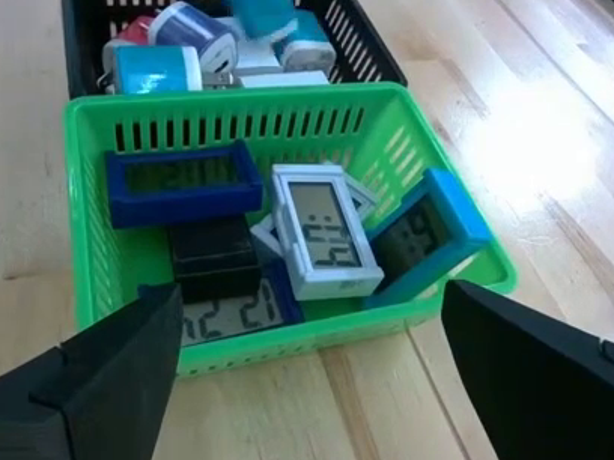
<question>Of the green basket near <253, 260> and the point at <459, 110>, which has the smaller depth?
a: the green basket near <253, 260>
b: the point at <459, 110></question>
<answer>a</answer>
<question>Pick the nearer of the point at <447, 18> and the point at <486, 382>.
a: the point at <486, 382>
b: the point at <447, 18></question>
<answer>a</answer>
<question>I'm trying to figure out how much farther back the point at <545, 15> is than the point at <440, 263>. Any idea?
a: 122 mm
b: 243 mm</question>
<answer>b</answer>
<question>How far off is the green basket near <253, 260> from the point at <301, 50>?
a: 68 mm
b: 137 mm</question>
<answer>b</answer>
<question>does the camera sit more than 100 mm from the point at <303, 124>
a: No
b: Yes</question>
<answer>b</answer>
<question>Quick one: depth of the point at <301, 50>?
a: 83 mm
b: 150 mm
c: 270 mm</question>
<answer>c</answer>
